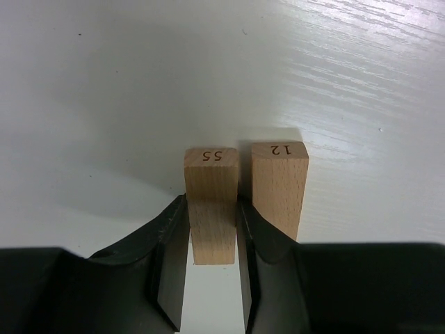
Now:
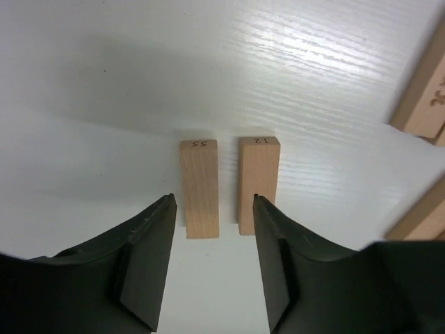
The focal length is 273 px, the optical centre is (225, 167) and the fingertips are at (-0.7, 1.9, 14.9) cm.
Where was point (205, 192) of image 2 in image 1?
[218, 217]
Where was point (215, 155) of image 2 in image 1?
[233, 173]
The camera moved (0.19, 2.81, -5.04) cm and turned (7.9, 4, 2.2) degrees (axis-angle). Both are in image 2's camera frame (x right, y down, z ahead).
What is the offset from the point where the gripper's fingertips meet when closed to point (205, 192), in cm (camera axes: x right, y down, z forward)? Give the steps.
Match in image 1: (218, 217)
Lens distortion: small
Corrected for the turn = (218, 217) rotated by (-7.9, -4, -2.2) degrees = (201, 258)
Parallax in y = 258 - 192 = 66 px
Pixels from centre = 258 - 167 = 91 px
Depth = (focal length * move down - pixels from centre * move ahead) / parallax = (273 * 2.81 - 91 * (-5.04)) / 66 = (767.13 - (-458.64)) / 66 = 1225.77 / 66 = 18.6 cm
Right of the camera = (x - centre x) * depth / focal length = (205 - 225) * 18.6 / 273 = -1.4 cm
Down from the camera = (y - centre y) * depth / focal length = (192 - 167) * 18.6 / 273 = 1.7 cm
Offset = (right, down, depth) - fingertips = (-1.4, 1.7, 18.6) - (-0.7, 1.9, 14.9) = (-0.7, -0.2, 3.7) cm
Between the fingers? no
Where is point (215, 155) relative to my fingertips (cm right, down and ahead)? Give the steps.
Match in image 1: (233, 173)
Lens distortion: small
Corrected for the turn = (233, 173) rotated by (-7.9, -4, -2.2) degrees = (215, 211)
Parallax in y = 211 - 155 = 56 px
Pixels from centre = 211 - 167 = 44 px
Depth = (focal length * move down - pixels from centre * move ahead) / parallax = (273 * 2.81 - 44 * (-5.04)) / 56 = (767.13 - (-221.76)) / 56 = 988.89 / 56 = 17.7 cm
Right of the camera = (x - centre x) * depth / focal length = (215 - 225) * 17.7 / 273 = -0.6 cm
Down from the camera = (y - centre y) * depth / focal length = (155 - 167) * 17.7 / 273 = -0.8 cm
Offset = (right, down, depth) - fingertips = (-0.6, -0.8, 17.7) - (-0.7, 1.9, 14.9) = (0.1, -2.7, 2.8) cm
Between the fingers? no
